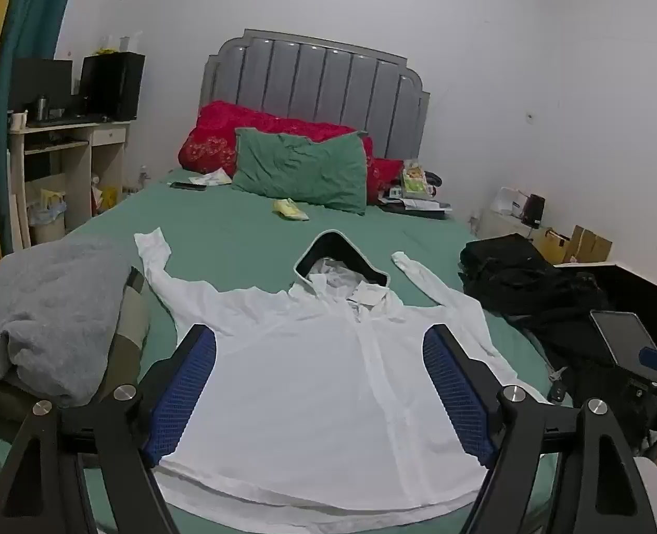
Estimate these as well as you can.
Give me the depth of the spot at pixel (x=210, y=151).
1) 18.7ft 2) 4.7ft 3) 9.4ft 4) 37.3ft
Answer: 2
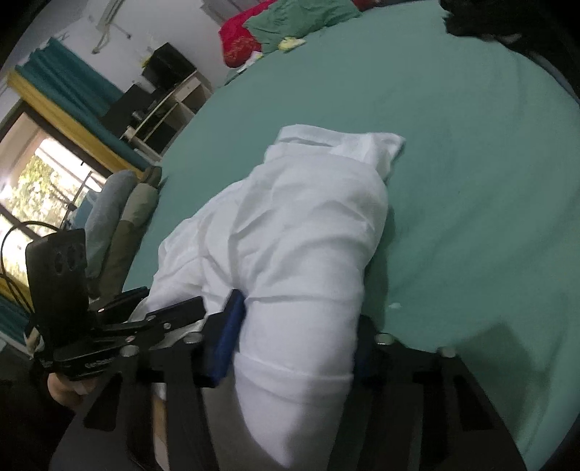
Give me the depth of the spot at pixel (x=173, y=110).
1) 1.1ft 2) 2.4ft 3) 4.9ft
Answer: 3
